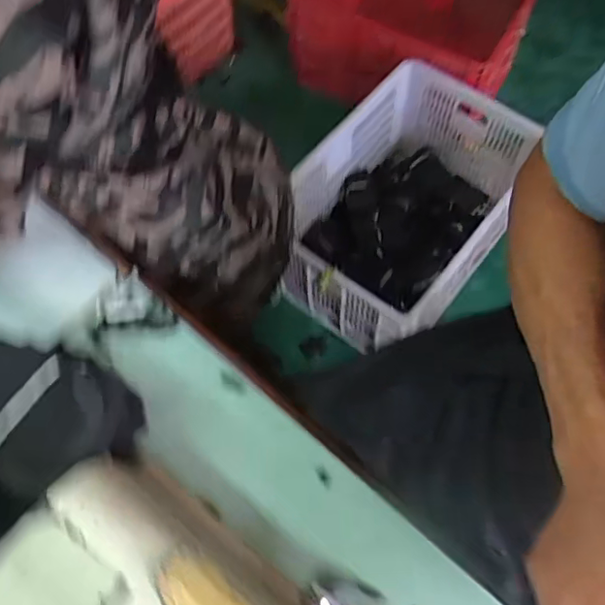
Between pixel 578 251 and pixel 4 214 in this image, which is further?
pixel 4 214

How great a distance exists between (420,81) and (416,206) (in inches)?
11.03

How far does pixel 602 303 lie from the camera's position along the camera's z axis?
383 mm

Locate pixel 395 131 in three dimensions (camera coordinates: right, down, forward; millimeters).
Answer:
(226, -417, 1416)

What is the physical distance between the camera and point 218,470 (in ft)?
1.857

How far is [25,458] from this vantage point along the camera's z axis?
1.529 ft

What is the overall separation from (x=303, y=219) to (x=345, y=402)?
861 mm

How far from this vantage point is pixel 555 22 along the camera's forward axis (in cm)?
161.8

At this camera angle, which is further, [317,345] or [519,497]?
[317,345]

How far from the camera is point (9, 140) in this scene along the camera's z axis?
1.576ft

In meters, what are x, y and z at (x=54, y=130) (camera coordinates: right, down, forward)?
(-0.228, -0.159, 0.536)

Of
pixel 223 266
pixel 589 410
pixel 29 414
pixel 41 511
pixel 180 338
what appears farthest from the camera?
pixel 223 266

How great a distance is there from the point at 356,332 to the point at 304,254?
213 mm

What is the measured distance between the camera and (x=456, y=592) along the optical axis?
1.687 ft

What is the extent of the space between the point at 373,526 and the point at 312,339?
0.885 meters

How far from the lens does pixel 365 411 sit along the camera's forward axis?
0.570m

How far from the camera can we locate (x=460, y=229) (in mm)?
1404

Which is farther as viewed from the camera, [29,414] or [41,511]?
[29,414]

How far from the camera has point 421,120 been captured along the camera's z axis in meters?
1.393

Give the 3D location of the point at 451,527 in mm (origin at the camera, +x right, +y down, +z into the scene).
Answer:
(134, 204, 525)

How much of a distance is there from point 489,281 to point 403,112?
47.3 centimetres

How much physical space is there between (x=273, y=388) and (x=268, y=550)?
0.155 meters

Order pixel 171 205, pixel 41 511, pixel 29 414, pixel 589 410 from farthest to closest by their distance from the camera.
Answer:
pixel 171 205 → pixel 29 414 → pixel 41 511 → pixel 589 410
